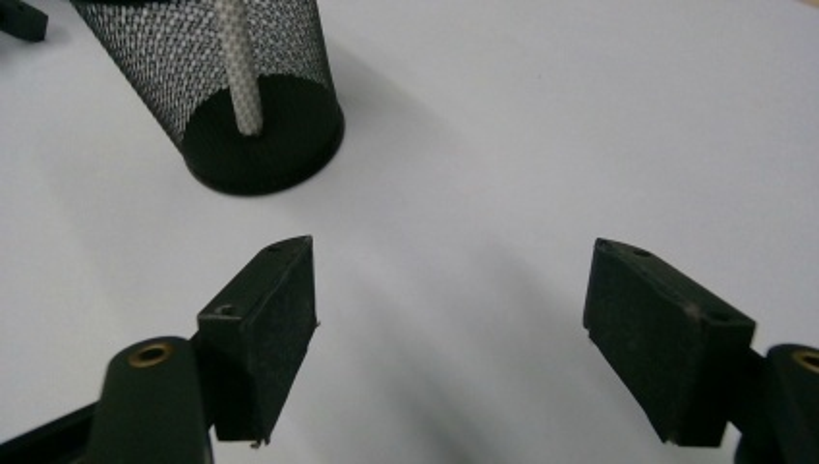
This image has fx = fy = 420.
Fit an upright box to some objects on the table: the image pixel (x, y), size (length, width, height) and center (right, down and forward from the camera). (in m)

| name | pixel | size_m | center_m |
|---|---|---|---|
| black plastic part | [252, 341] | [0.050, 0.014, 0.082] | [-0.033, 0.034, 0.120] |
| black plastic part | [678, 348] | [0.051, 0.014, 0.079] | [0.060, 0.034, 0.119] |
| black plastic part | [304, 120] | [0.076, 0.048, 0.025] | [-0.068, -0.044, 0.202] |

